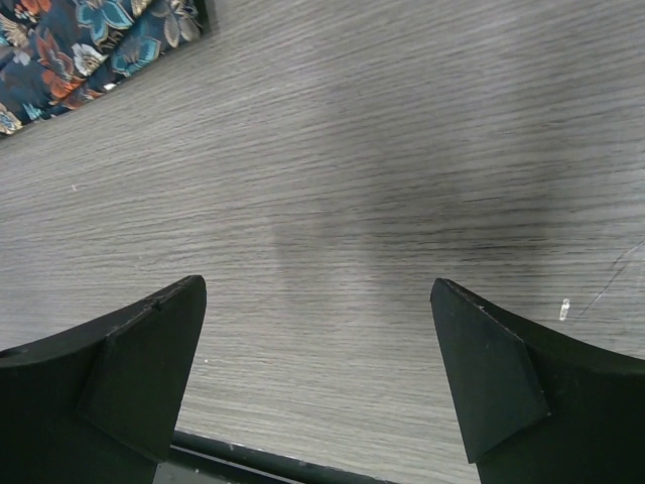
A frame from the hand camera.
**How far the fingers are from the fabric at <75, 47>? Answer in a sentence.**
From the end effector fingertips to the fabric at <75, 47> it is 17.0 cm.

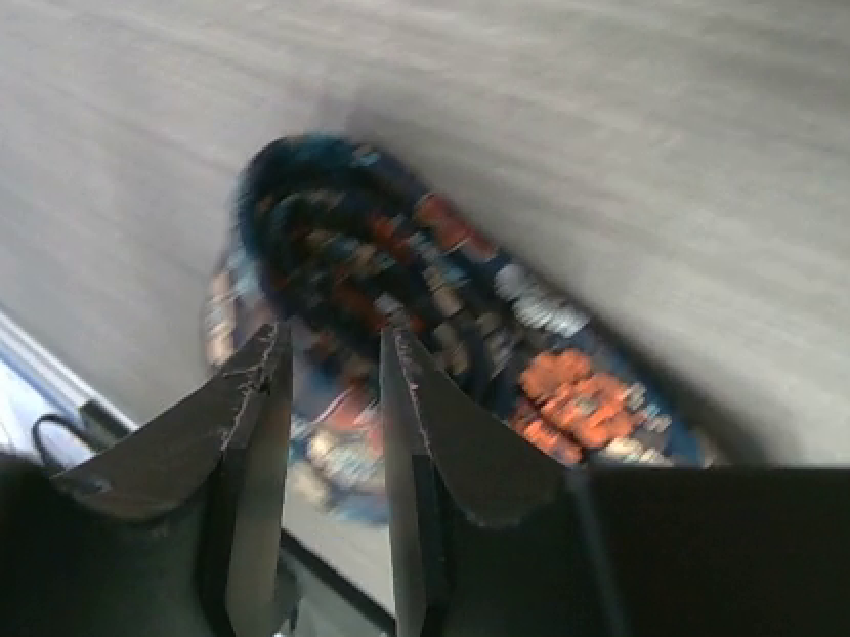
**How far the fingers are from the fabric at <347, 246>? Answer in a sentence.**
From the end effector fingertips to the fabric at <347, 246> it is 8.8 cm.

